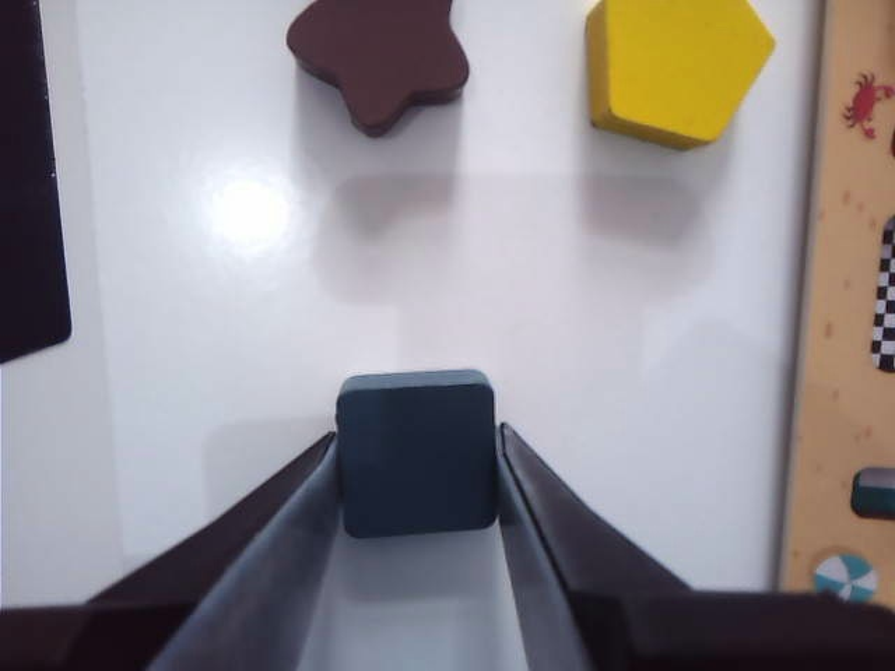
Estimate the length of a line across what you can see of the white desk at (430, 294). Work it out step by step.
True size ≈ 15.6 cm
Endpoints: (102, 294), (792, 294)
Apparent size = 792 - 102 = 690 px
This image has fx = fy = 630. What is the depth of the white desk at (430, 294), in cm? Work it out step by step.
Distance from the camera = focal length * true size / apparent size = 630 * 15.6 / 690 = 14.2 cm
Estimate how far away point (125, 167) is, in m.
0.137
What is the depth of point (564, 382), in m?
0.151
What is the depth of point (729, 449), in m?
0.155
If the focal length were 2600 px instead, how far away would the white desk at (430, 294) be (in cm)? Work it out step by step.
Distance from the camera = focal length * true size / apparent size = 2600 * 15.6 / 690 = 58.8 cm
